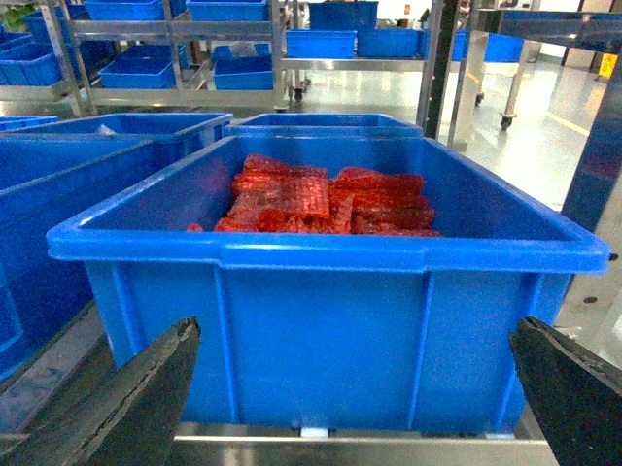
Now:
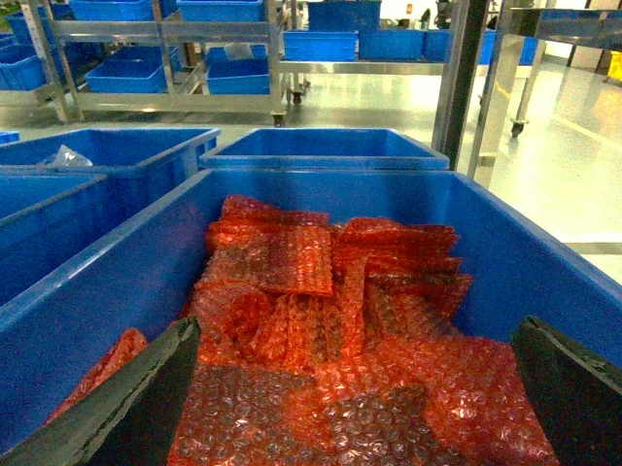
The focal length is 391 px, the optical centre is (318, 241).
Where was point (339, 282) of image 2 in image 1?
[334, 212]
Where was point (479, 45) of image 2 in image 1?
[453, 39]
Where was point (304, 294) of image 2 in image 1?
[309, 217]
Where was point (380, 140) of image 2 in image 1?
[373, 122]
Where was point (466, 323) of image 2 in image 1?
hidden
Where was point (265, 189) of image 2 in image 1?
[277, 152]
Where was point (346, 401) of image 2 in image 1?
hidden
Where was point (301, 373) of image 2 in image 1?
hidden
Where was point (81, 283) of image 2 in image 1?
[167, 183]
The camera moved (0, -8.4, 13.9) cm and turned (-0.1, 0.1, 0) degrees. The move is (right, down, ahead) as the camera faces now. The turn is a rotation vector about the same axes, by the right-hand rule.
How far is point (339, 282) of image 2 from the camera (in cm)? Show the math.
In image 1: (334, 212)
Lens distortion: small
Without the rotation = (334, 212) rotated by (0.1, -0.1, 0) degrees = (333, 211)
Parallax in y = 211 − 282 = -71 px
Pixels from centre = 211 − 241 = -30 px
Depth = (focal length × move down − pixels from centre × move ahead) / parallax = (391 × (-8.4) − (-30) × 13.9) / (-71) = (-3284.4 − (-417)) / (-71) = -2867.4 / (-71) = 40.4 cm
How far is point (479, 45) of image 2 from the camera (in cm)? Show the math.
In image 1: (453, 39)
Lens distortion: small
Without the rotation = (453, 39) rotated by (0.1, -0.1, 0) degrees = (452, 38)
Parallax in x = 452 − 479 = -27 px
Pixels from centre = 452 − 318 = 134 px
Depth = (focal length × move right − pixels from centre × move ahead) / parallax = (391 × 0 − 134 × 13.9) / (-27) = (0 − 1862.6) / (-27) = -1862.6 / (-27) = 69.0 cm
